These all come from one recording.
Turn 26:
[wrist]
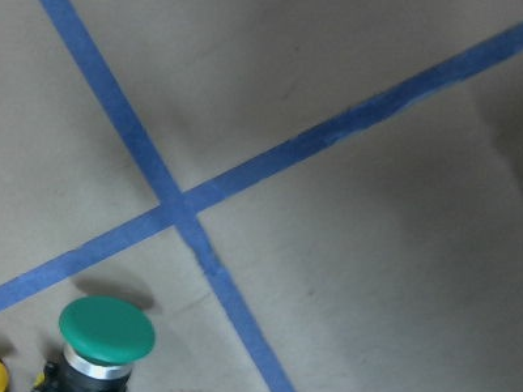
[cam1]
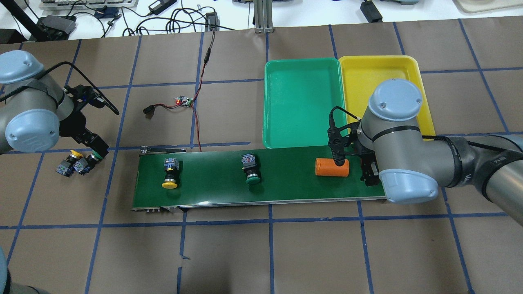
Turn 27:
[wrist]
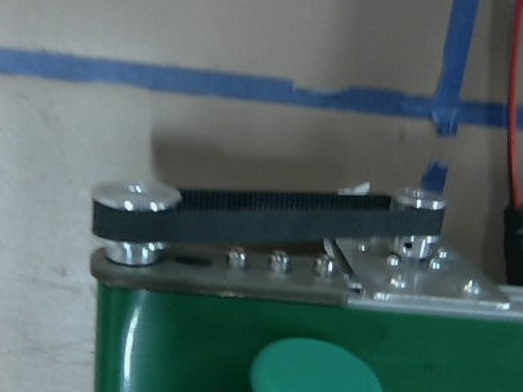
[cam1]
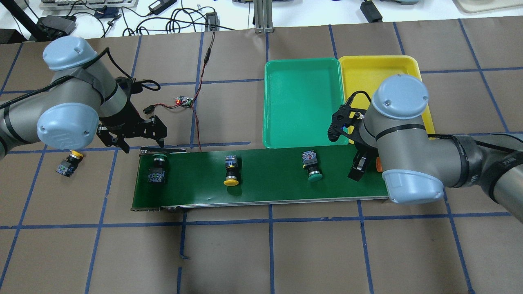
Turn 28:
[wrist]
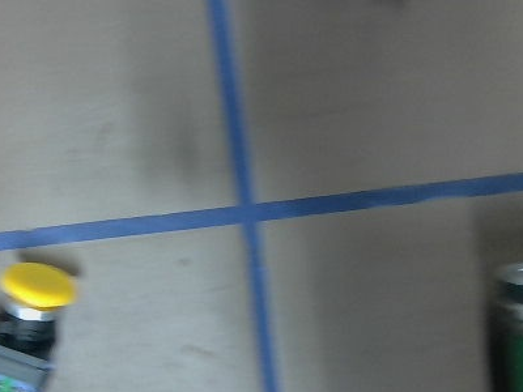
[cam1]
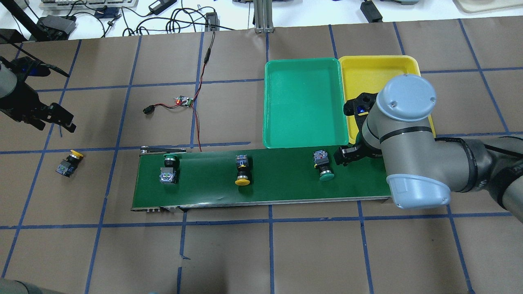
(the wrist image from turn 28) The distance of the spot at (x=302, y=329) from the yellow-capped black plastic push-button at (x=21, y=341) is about 154 mm.
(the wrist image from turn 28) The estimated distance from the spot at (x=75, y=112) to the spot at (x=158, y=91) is 46 mm.
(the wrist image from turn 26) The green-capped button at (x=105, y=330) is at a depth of 230 mm.
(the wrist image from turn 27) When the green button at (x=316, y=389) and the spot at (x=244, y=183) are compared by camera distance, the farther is the spot at (x=244, y=183).
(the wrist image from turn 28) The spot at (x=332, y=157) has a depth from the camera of 325 mm.
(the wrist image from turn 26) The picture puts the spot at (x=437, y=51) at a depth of 226 mm.
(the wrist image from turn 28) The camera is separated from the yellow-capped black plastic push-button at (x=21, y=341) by 318 mm.
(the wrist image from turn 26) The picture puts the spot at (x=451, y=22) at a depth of 223 mm.
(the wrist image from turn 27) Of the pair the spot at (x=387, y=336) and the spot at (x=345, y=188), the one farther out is the spot at (x=345, y=188).
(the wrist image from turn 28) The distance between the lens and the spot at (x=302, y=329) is 338 mm.
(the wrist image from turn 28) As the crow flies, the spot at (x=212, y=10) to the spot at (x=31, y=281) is 171 mm.
